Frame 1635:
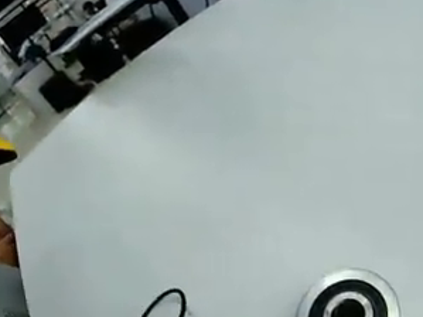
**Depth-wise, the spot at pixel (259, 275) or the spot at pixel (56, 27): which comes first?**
The spot at pixel (259, 275)

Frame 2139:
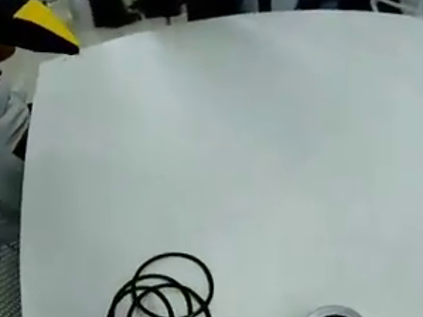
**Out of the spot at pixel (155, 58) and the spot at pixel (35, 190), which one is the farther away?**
The spot at pixel (155, 58)

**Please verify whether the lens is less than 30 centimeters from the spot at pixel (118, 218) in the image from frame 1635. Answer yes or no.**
Yes

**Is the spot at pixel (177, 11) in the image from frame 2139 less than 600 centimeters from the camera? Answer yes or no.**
Yes

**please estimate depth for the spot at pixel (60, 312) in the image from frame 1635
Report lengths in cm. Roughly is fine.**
Around 17 centimeters

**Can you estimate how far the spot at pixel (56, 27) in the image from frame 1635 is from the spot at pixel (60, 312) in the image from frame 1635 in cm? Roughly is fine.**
Around 411 centimeters

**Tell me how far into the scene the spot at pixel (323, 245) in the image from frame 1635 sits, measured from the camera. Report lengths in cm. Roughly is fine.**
Around 14 centimeters

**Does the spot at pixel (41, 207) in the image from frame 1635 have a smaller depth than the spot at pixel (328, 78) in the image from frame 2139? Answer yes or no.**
Yes

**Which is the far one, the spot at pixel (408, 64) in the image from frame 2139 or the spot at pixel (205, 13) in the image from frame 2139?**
The spot at pixel (205, 13) in the image from frame 2139

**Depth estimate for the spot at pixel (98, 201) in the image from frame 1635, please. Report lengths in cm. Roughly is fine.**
Around 25 centimeters

